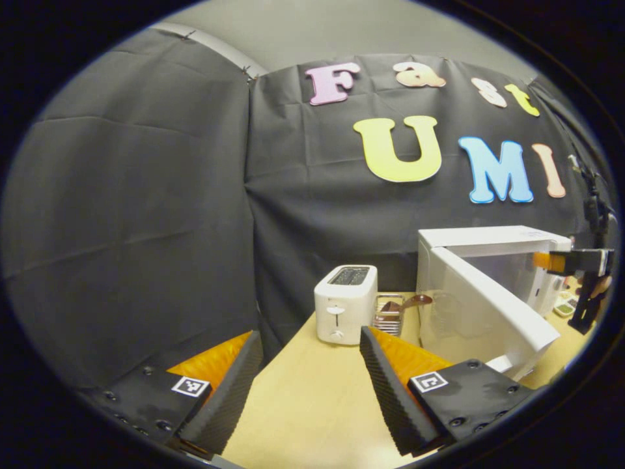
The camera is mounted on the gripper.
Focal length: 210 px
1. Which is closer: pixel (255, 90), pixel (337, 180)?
Pixel (337, 180).
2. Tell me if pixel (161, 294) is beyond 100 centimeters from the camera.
Nope.
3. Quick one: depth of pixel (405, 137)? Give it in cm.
Roughly 70.4 centimeters.
